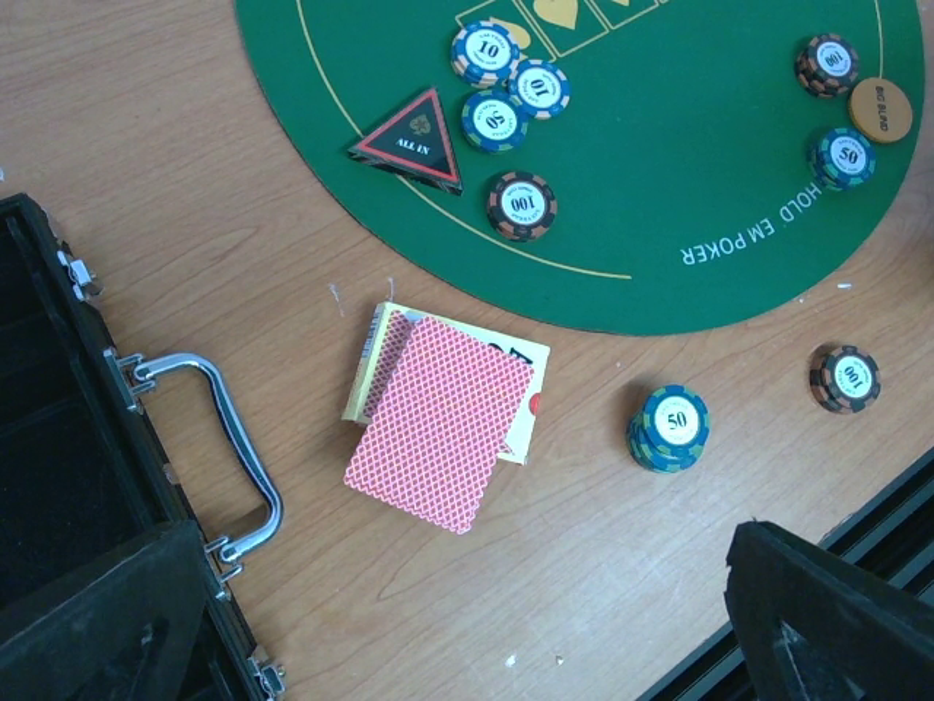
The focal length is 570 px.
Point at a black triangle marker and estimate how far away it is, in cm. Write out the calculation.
Position in the image: (410, 146)
Opposite edges: (390, 119), (446, 190)
Size in pixels = √((446 − 390)² + (190 − 119)²) = 90 px
Real size ≈ 5.1 cm
Depth = focal length × real size / size in pixels = 570 × 5.1 / 90 = 32.3 cm
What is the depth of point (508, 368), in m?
0.29
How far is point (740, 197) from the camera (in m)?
0.37
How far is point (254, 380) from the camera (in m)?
0.30
